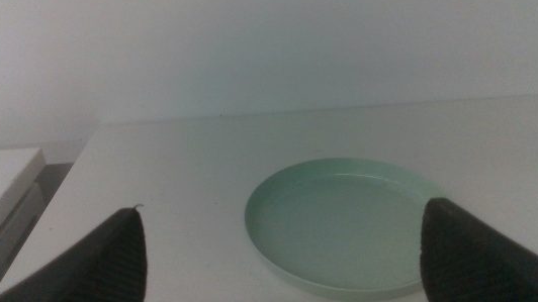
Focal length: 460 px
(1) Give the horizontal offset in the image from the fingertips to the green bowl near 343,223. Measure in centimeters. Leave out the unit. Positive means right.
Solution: 6.5
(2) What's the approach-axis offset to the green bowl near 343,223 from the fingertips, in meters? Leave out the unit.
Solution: 0.254
